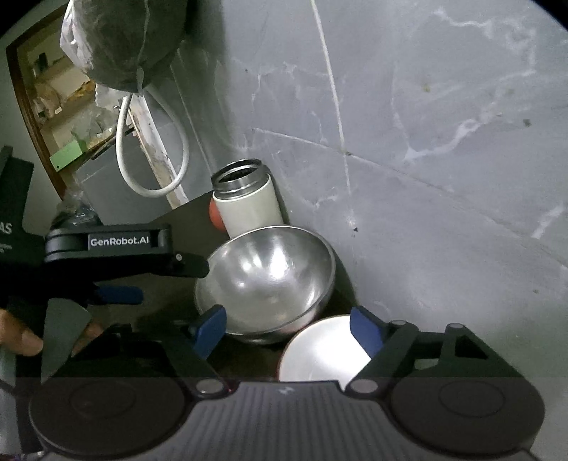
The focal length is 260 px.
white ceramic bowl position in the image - <320, 351>
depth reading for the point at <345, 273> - 0.23m
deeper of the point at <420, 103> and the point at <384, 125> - the point at <384, 125>
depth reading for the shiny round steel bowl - 0.25m
